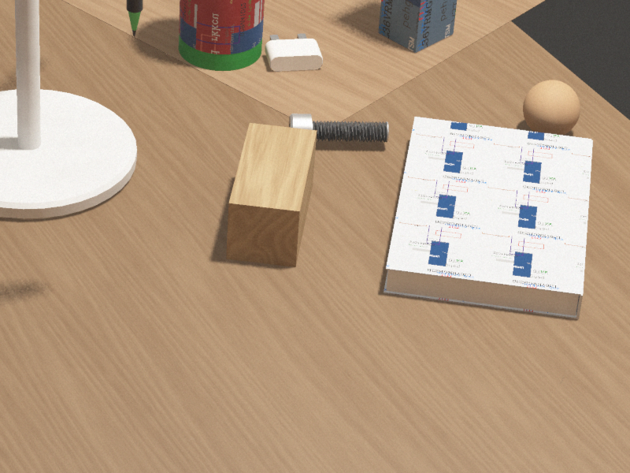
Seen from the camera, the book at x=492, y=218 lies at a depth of 5.0 ft.
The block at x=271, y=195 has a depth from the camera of 4.9 ft.
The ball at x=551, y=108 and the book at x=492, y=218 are 0.5 ft apart.
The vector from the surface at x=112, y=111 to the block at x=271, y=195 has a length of 0.6 ft.
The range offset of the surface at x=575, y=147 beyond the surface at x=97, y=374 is 0.7 ft.
